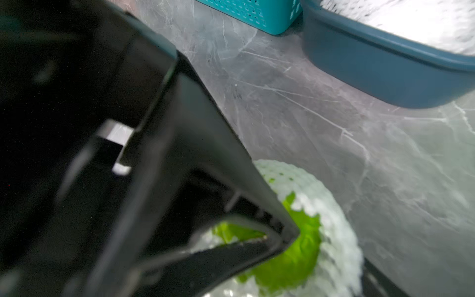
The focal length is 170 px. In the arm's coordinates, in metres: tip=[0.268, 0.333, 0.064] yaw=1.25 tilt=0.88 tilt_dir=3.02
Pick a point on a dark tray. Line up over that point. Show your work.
Dark tray: pixel (385, 77)
Going straight down, the gripper lands at: (259, 232)
Gap right in the picture: about 0.104 m
Gap up in the picture: about 0.105 m
Picture right, in the arm's axes = (cos(yaw), sin(yaw)) = (cos(1.25), sin(1.25)) = (0.315, 0.949)
Picture up, in the arm's axes = (-sin(yaw), cos(yaw)) = (-0.949, 0.315)
Move = gap right * picture right + gap up * picture up = 0.104 * (0.315, 0.949) + 0.105 * (-0.949, 0.315) = (-0.067, 0.132) m
Target = tip + move = (0.268, 0.333) + (-0.067, 0.132) = (0.201, 0.465) m
Length of the move = sqrt((-0.067)^2 + 0.132^2) = 0.148 m
Already lined up (within 0.02 m)? 0.148 >= 0.02, so no
